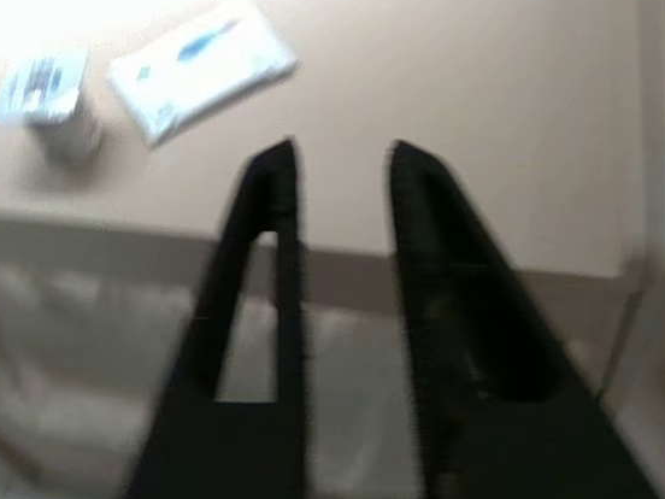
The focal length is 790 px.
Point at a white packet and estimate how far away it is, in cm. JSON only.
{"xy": [224, 54], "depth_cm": 61.0}
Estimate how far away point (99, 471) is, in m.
1.167
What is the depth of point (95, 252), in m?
0.574
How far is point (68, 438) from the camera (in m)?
1.024
